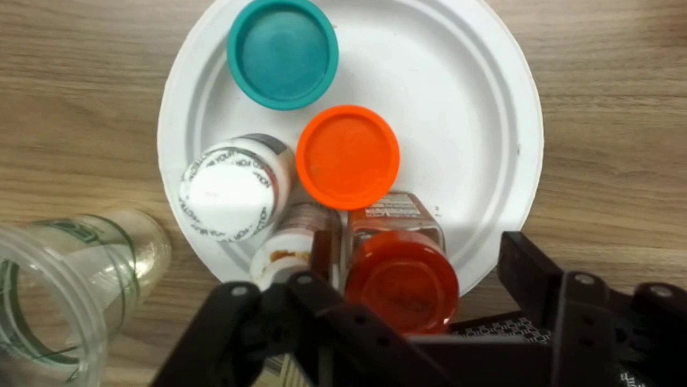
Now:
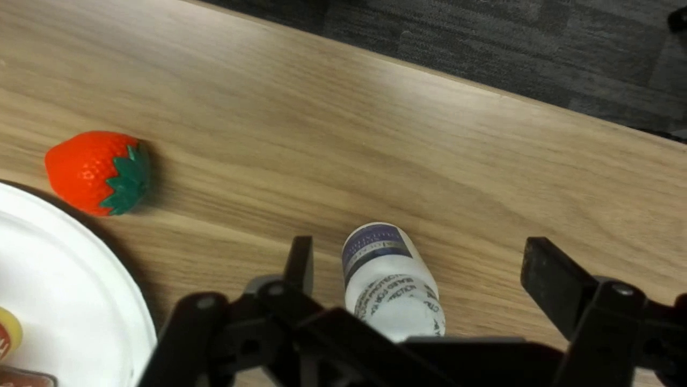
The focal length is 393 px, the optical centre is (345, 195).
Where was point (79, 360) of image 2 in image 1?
[436, 169]
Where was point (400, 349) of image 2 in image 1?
on the gripper
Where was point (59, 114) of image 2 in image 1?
out of view
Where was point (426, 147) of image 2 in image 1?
out of view
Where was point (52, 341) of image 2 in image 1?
[408, 151]
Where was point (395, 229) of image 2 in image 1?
out of view
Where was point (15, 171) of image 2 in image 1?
out of view
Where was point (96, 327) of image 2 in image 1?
[454, 123]
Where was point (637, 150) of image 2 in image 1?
out of view
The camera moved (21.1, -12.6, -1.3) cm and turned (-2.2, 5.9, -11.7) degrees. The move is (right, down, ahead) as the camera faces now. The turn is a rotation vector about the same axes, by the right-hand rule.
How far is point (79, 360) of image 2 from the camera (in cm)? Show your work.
In image 1: (436, 169)
Lens distortion: small
With the camera's turn undone = (436, 169) rotated by (2.2, -5.9, 11.7) degrees = (399, 169)
Shift in x = 399 - 79 = 320 px
Pixels from centre = 399 - 345 = 54 px
Depth = (focal length * move right - pixels from centre * move ahead) / shift = (393 * 21.1 - 54 * (-1.3)) / 320 = (8292.3 - (-70.2)) / 320 = 8362.5 / 320 = 26.1 cm
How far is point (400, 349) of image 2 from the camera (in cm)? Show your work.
In image 1: it moves with the camera, so can't triangulate
Estimated depth: about 8.5 cm
